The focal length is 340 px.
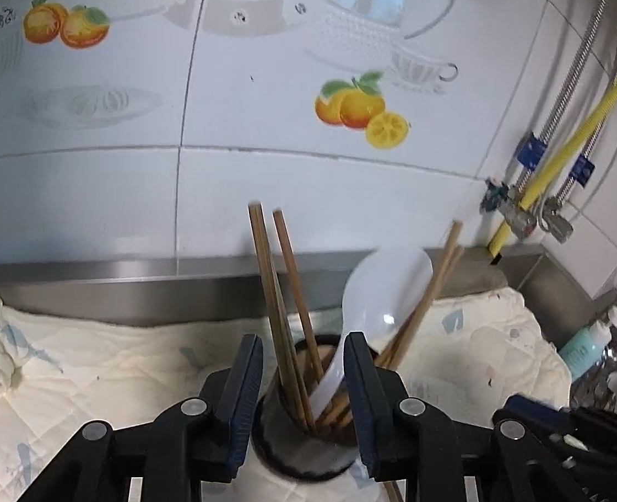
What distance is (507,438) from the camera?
0.062 metres

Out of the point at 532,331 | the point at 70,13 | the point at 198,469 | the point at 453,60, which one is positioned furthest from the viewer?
the point at 532,331

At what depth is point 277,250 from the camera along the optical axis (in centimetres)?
33.8

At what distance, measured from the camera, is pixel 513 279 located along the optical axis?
0.563 metres

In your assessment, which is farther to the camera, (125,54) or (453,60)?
(453,60)

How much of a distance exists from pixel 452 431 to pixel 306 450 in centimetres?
19.3

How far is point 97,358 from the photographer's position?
0.285 metres

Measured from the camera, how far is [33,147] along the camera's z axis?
0.181 meters

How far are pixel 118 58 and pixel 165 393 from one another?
299 millimetres

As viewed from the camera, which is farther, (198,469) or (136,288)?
(136,288)

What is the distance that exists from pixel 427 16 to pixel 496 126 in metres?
0.167

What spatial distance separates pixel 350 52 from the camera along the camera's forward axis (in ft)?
0.750

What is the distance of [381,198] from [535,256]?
0.415 metres

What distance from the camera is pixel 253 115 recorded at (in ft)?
0.788

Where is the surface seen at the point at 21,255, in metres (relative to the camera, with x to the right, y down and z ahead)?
(-0.263, 0.003, 0.229)

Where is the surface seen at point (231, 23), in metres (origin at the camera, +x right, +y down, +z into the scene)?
(-0.051, -0.152, 0.186)

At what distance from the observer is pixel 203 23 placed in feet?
0.590
